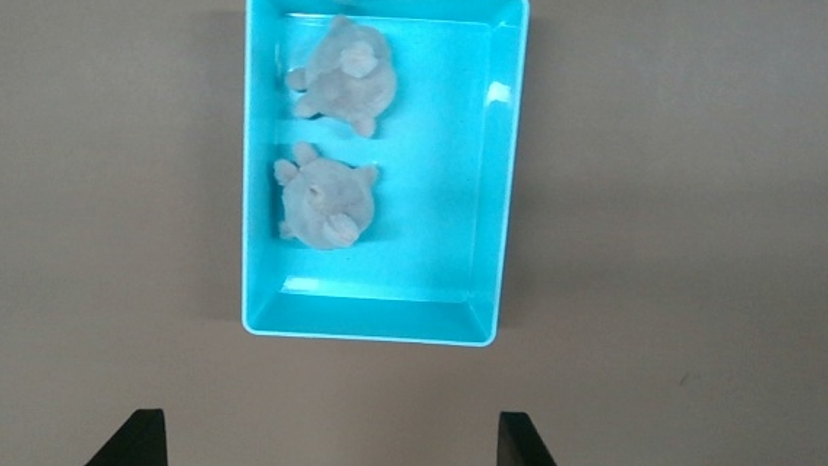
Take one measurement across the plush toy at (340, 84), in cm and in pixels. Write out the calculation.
Physical span: about 8.9 cm
Edges: (328, 116), (364, 27)
Span in the image = sqrt((364 - 328)^2 + (116 - 27)^2) = 96 px
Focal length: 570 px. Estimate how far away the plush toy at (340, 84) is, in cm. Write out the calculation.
Distance from the camera = focal length * physical span / span in the image = 570 * 8.9 / 96 = 52.8 cm
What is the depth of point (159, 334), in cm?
64.6
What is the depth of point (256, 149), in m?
0.53
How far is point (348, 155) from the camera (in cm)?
60.6
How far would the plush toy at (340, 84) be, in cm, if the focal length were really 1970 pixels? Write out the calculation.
Distance from the camera = focal length * physical span / span in the image = 1970 * 8.9 / 96 = 182.6 cm
